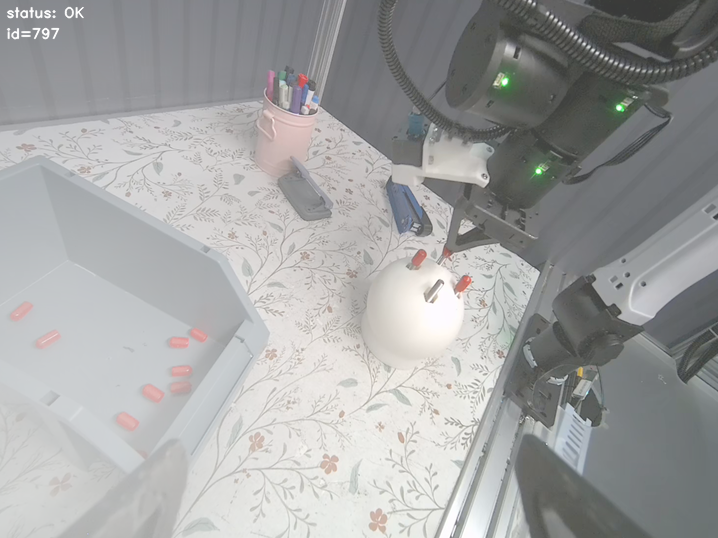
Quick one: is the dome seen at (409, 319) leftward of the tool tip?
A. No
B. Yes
A. No
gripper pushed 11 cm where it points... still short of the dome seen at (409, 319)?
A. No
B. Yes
B. Yes
